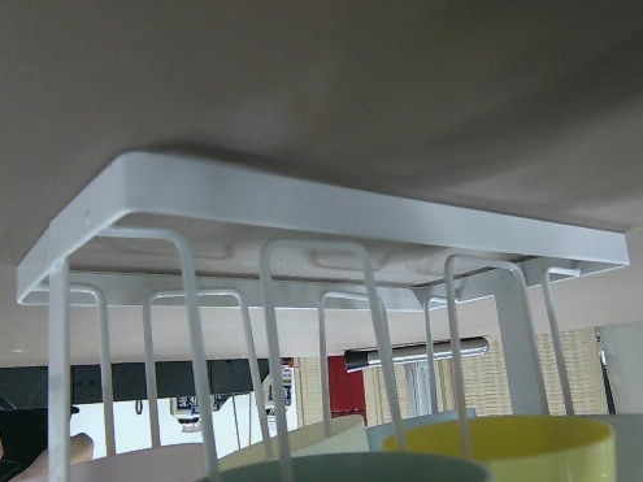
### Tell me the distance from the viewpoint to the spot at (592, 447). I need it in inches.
6.6

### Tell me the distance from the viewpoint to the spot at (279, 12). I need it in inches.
3.8

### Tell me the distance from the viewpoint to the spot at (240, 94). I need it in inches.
4.8

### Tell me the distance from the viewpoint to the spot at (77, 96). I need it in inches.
4.6

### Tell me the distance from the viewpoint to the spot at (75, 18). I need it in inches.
3.7

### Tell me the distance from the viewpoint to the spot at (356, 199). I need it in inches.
7.0

